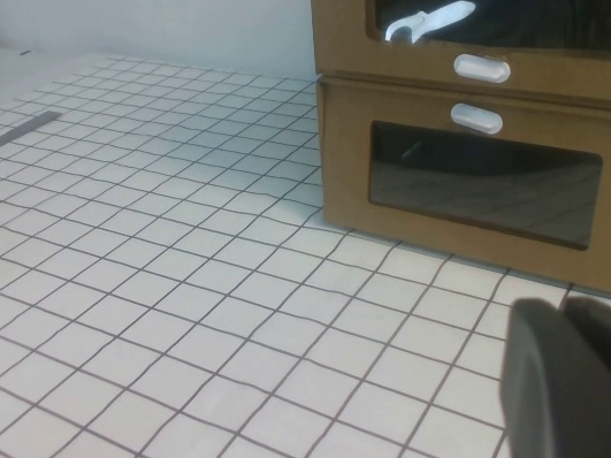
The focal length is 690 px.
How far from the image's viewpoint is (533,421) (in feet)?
0.332

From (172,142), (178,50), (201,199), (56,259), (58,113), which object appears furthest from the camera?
(178,50)

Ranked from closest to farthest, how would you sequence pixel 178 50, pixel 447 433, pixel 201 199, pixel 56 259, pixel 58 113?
1. pixel 447 433
2. pixel 56 259
3. pixel 201 199
4. pixel 58 113
5. pixel 178 50

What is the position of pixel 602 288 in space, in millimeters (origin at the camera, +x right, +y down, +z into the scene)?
(217, 43, 520)

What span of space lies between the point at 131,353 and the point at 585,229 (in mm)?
342

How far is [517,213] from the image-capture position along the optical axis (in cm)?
53.7

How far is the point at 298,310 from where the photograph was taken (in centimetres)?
54.6

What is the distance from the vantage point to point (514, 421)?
0.362ft

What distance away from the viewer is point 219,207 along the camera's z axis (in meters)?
0.708

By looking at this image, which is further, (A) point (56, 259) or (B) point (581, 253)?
(A) point (56, 259)

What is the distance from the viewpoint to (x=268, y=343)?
0.514 m

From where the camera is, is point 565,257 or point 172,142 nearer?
point 565,257

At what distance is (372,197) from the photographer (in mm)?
608

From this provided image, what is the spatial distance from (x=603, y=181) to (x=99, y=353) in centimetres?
38.0

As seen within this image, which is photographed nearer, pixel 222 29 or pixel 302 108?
pixel 302 108

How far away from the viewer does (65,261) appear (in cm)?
64.1

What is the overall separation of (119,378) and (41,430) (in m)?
0.061

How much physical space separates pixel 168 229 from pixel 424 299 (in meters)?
0.268

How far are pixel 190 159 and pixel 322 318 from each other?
13.99 inches

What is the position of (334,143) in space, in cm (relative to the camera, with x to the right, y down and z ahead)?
(2.5, -7.4, 59.9)

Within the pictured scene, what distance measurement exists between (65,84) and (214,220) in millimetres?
571

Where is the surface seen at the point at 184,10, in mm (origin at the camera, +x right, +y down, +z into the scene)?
(-192, -348, 1102)

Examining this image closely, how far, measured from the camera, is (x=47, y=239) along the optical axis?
0.679 meters
